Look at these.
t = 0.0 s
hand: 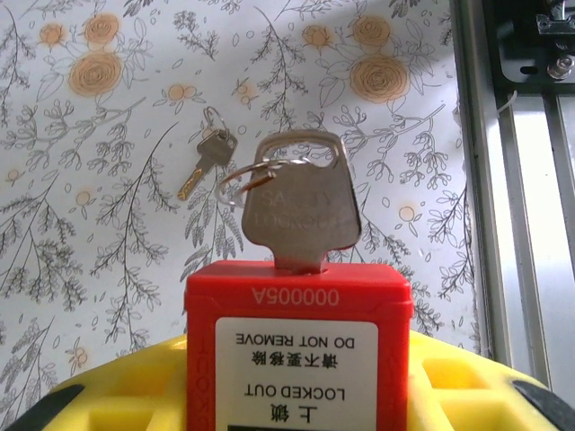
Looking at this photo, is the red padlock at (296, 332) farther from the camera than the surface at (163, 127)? No
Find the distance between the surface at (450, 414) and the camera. 0.05 m
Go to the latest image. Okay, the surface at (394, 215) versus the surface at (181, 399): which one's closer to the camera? The surface at (181, 399)
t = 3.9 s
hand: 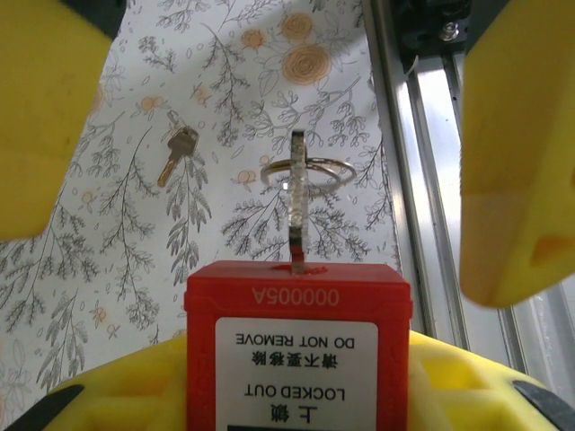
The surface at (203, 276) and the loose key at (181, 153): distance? 0.24 m
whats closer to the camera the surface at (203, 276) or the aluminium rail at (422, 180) The surface at (203, 276)
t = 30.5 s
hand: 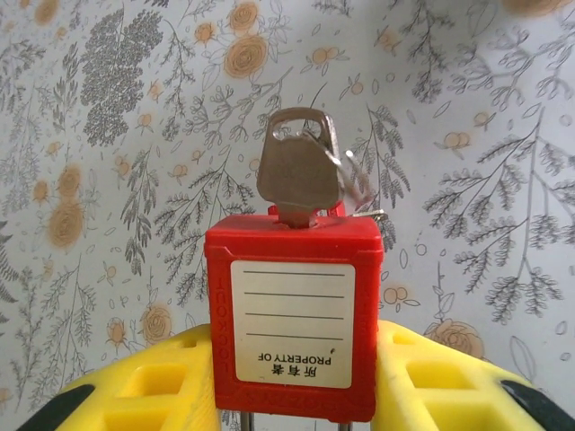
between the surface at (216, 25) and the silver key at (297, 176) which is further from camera The surface at (216, 25)
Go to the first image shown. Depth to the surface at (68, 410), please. 0.06 m
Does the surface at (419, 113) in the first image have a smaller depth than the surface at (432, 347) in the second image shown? No
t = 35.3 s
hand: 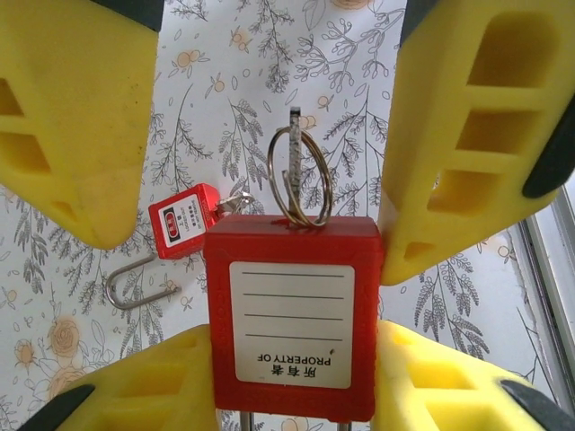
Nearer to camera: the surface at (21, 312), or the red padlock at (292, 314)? The red padlock at (292, 314)
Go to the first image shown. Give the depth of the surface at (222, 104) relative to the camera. 0.24 m
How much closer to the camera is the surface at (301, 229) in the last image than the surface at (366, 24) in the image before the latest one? 0.17 m
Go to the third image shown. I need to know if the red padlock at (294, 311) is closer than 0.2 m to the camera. Yes
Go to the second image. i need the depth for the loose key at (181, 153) 0.28 m
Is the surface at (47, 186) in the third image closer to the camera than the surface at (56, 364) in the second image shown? No
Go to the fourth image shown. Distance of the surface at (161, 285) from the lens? 0.25 m
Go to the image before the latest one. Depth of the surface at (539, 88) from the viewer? 0.20 m
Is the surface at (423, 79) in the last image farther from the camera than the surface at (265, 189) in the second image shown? No
